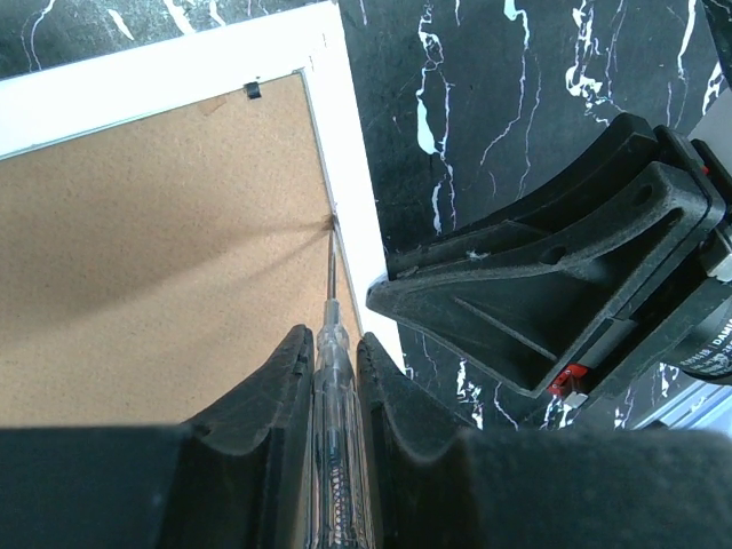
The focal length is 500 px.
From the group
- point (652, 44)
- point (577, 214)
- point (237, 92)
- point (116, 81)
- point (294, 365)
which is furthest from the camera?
point (652, 44)

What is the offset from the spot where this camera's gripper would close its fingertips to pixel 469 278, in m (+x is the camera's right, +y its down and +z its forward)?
(0.049, -0.018, 0.043)

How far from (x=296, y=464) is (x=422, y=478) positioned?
42 millimetres

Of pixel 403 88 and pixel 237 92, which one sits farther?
pixel 403 88

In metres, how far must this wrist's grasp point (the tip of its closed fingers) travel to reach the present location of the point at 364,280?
0.069

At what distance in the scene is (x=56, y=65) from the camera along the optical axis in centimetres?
15.2

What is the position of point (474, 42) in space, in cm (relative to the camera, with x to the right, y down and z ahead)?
(5.0, -10.7, 23.1)

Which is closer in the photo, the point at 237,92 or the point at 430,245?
the point at 237,92

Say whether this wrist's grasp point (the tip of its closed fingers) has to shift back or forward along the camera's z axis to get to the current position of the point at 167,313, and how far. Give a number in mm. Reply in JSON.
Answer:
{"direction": "forward", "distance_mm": 32}

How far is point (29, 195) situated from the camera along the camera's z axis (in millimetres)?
144

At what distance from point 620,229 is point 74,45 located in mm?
183

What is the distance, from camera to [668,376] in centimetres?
47.6

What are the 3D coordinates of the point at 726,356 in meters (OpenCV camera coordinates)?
(0.130, 0.030, 0.182)

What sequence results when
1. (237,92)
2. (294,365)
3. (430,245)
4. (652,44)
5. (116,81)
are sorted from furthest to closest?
(652,44) > (430,245) > (237,92) > (116,81) > (294,365)

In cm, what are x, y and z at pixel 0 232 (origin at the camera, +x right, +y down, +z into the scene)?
(-11.1, -1.3, 14.4)

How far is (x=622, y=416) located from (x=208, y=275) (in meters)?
0.421

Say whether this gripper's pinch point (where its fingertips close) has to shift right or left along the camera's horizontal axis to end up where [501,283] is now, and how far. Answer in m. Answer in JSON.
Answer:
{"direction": "right", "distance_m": 0.061}

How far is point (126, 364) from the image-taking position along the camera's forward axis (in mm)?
179

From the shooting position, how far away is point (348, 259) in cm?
20.8

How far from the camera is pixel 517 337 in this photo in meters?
0.198

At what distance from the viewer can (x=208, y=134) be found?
0.165 meters

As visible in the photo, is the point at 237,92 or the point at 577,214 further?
the point at 577,214

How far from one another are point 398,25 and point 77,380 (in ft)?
0.619

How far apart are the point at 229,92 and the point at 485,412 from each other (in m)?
0.271

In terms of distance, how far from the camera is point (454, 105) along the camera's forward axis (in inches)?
9.39

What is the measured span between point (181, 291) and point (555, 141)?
21.8cm

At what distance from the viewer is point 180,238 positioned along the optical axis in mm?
173
